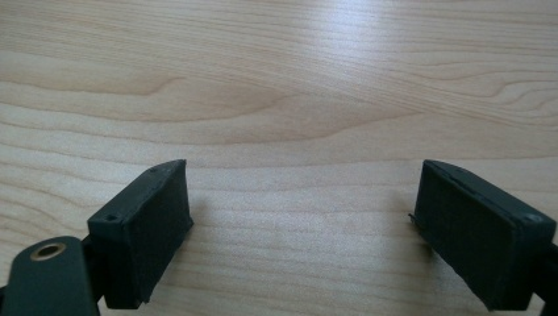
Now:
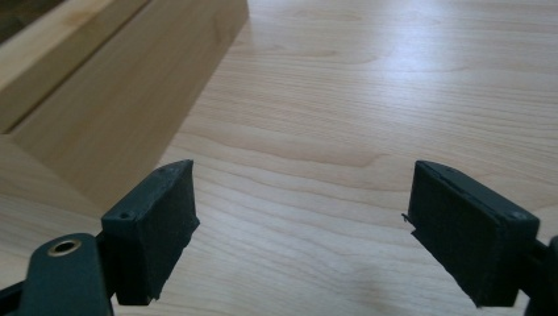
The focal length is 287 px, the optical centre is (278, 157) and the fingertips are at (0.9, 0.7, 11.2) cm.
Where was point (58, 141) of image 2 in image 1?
out of view
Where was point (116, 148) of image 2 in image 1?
out of view
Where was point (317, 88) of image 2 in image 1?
[121, 3]
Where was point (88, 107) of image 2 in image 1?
out of view
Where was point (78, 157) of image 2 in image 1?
out of view
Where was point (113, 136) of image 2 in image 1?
out of view
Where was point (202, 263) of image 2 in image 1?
out of view
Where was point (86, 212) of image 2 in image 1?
out of view
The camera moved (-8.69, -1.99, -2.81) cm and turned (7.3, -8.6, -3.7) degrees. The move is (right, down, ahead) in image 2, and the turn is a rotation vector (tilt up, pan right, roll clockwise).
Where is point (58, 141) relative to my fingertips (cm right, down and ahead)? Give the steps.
Same point in image 1: out of view, so can't triangulate
Estimated depth ≈ 12.1 cm
Right of the camera = (x - centre x) × depth / focal length = (58 - 278) × 12.1 / 287 = -9.3 cm
Down from the camera = (y - centre y) × depth / focal length = (141 - 157) × 12.1 / 287 = -0.7 cm
From the fingertips = (right, down, depth) - fingertips = (-9.3, -0.7, 12.1) - (0.9, 0.7, 11.2) = (-10.2, -1.4, 0.9) cm
Between the fingers? no
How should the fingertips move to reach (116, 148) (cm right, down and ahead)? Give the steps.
Same point in image 1: out of view, so can't triangulate
Estimated depth ≈ 15.1 cm
Right of the camera = (x - centre x) × depth / focal length = (116 - 278) × 15.1 / 287 = -8.5 cm
Down from the camera = (y - centre y) × depth / focal length = (148 - 157) × 15.1 / 287 = -0.5 cm
From the fingertips = (right, down, depth) - fingertips = (-8.5, -0.5, 15.1) - (0.9, 0.7, 11.2) = (-9.4, -1.2, 3.9) cm
Between the fingers? no
